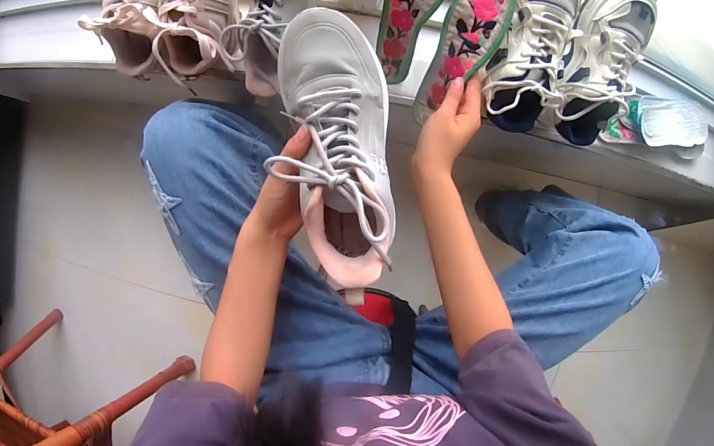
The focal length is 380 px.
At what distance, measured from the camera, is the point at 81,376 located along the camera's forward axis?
2.681 ft

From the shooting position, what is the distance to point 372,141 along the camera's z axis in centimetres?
30.7

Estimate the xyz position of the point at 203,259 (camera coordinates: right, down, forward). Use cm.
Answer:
(-16.6, 4.2, 38.7)

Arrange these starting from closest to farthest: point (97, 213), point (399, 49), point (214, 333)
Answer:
point (214, 333) → point (399, 49) → point (97, 213)

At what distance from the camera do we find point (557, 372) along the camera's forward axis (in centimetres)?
87.7

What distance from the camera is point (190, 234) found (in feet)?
1.214

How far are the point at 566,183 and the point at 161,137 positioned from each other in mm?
849

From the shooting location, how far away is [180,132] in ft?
1.143

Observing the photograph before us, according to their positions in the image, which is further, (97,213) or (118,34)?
(97,213)

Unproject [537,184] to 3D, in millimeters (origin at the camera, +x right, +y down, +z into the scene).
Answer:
(400, -79, 768)

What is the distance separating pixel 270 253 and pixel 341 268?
0.297 ft

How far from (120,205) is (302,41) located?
813 mm

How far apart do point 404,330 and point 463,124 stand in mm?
265

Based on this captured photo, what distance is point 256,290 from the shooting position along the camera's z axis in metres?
0.355

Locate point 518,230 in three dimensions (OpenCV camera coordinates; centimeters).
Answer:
(26.1, 1.5, 57.5)

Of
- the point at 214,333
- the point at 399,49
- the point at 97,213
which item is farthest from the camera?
the point at 97,213

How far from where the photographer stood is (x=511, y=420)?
0.247m

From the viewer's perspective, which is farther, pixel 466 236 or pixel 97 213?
pixel 97 213

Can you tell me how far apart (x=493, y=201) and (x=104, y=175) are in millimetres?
947

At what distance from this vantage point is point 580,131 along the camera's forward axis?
393mm

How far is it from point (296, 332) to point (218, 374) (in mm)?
141

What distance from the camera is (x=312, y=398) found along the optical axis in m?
0.304

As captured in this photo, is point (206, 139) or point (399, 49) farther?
point (399, 49)
